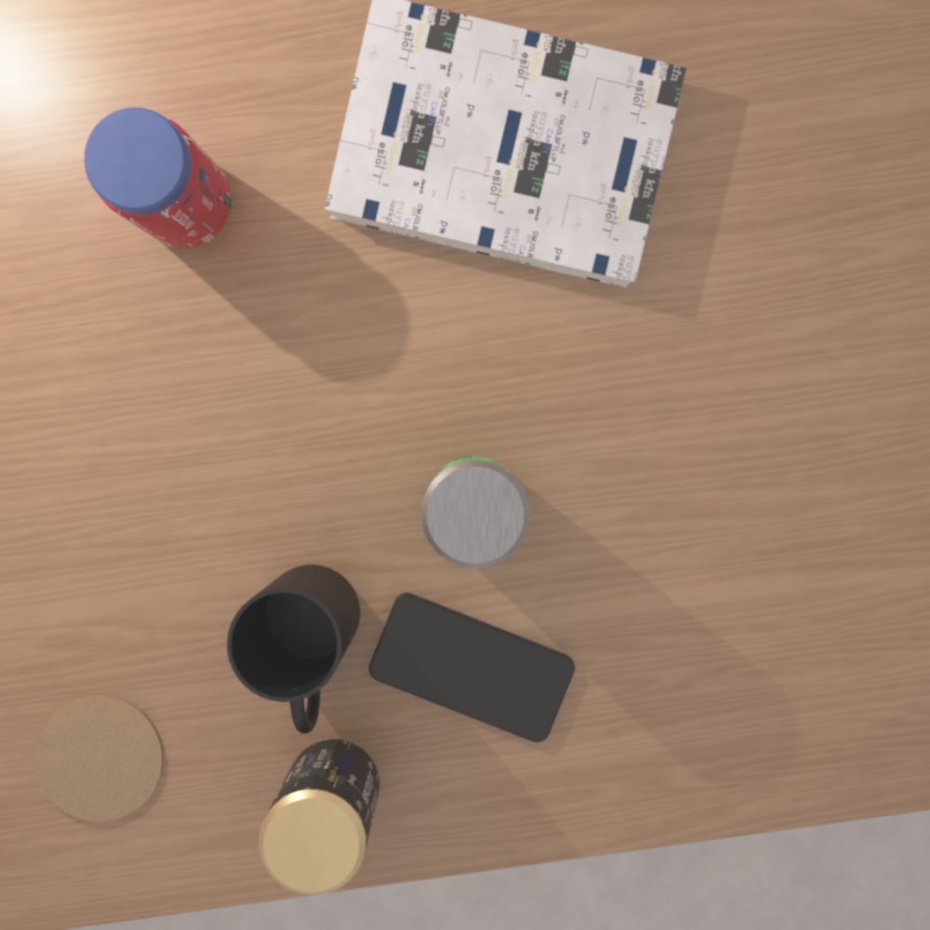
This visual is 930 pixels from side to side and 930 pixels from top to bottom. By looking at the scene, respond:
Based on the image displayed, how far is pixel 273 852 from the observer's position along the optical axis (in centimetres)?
60.3

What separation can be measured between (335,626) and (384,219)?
0.306 m

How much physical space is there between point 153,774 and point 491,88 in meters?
0.601

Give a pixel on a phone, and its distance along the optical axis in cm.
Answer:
(471, 667), 70.1 cm

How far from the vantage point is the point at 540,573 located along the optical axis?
2.319 feet

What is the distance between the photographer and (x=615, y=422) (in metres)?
0.703

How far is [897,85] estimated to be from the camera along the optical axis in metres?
0.694

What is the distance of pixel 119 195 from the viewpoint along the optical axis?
58.7 cm

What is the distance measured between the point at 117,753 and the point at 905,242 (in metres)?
0.752

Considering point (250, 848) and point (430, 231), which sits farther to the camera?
point (250, 848)

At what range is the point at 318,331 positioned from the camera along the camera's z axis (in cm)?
70.0

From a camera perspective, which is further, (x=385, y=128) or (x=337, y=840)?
(x=385, y=128)

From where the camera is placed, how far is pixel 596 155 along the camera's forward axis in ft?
2.188

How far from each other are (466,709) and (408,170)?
423 millimetres

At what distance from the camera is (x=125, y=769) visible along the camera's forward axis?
708 mm

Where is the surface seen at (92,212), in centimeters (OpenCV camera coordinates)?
(-29.6, -20.0, 69.6)

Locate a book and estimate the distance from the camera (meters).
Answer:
[504, 141], 0.666 meters

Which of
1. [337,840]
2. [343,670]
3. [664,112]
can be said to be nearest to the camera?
[337,840]

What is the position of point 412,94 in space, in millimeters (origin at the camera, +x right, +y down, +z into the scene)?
(-40, -281, 665)
